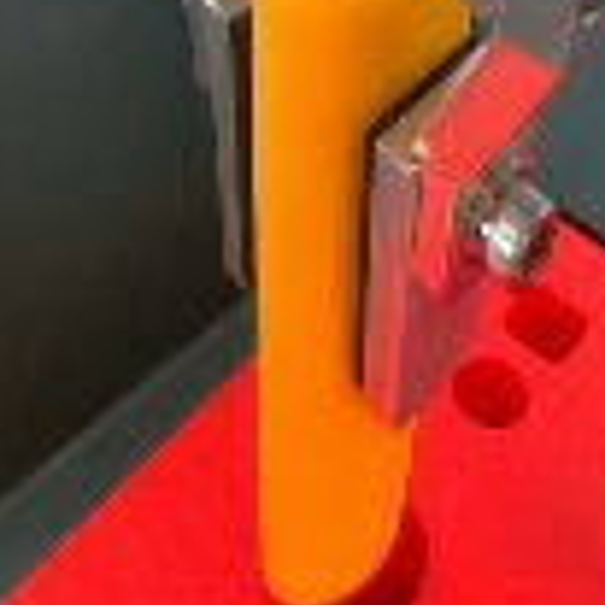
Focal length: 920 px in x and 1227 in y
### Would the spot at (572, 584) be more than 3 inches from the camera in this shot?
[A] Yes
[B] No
A

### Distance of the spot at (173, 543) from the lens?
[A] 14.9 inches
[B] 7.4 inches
B

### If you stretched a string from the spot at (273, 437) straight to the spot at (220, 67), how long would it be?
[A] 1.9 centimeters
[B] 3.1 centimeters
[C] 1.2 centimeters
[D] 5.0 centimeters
D

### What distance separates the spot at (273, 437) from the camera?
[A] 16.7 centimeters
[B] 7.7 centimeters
A

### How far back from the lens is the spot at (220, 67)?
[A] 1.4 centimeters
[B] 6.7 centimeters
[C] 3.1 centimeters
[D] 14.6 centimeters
D

